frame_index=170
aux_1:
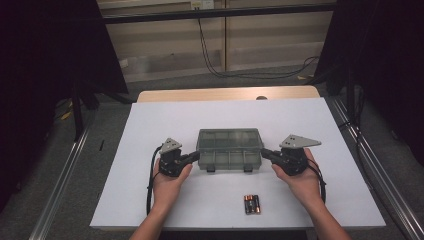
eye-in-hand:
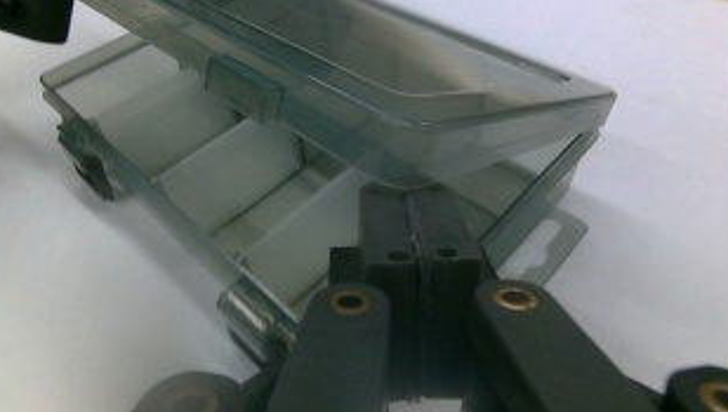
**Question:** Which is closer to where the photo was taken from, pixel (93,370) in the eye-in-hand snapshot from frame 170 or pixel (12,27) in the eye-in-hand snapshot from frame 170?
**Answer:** pixel (93,370) in the eye-in-hand snapshot from frame 170

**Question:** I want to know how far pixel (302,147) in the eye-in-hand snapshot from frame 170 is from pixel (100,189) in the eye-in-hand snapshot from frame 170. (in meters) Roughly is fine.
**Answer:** about 0.09 m

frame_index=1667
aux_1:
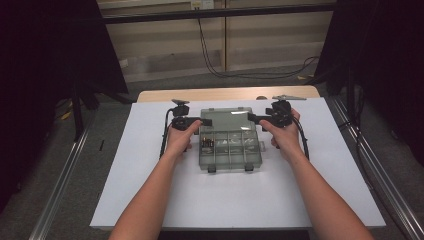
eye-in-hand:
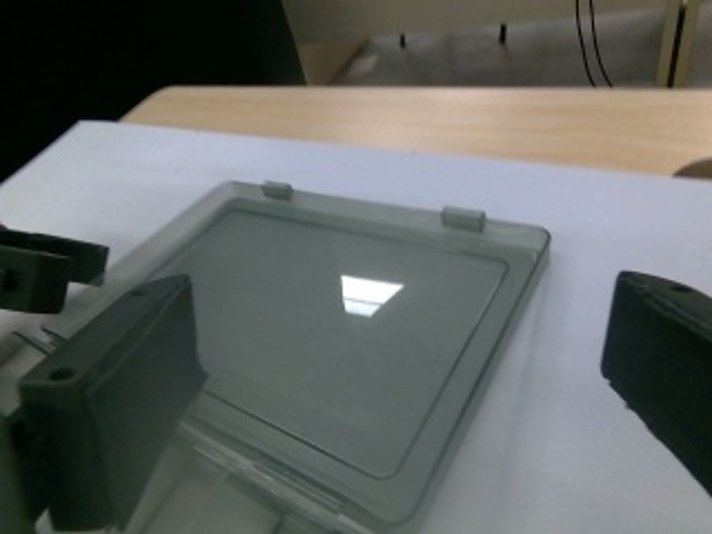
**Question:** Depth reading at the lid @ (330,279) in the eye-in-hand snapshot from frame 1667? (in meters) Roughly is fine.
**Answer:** about 0.23 m

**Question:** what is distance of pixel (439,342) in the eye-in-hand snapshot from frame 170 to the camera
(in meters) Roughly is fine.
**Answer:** about 0.08 m

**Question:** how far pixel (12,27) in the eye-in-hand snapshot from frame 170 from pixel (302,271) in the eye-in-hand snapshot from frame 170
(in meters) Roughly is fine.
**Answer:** about 0.17 m

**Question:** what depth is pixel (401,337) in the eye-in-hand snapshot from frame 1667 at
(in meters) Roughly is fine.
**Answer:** about 0.20 m

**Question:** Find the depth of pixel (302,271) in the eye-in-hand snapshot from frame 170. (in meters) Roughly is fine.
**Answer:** about 0.15 m

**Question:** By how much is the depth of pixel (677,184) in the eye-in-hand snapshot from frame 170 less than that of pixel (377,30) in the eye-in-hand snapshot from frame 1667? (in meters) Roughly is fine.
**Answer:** 1.24 m

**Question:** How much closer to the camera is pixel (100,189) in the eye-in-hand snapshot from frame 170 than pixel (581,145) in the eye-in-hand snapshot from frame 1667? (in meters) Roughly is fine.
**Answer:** 0.06 m

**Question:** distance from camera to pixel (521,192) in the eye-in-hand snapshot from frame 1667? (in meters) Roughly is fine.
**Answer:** about 0.23 m

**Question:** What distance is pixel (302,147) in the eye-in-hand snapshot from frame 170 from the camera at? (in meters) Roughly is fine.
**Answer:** about 0.22 m

